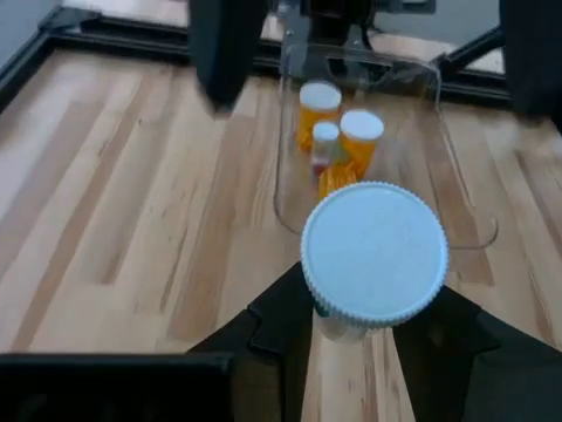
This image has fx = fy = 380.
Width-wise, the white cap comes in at 1in.
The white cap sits 3in from the camera.
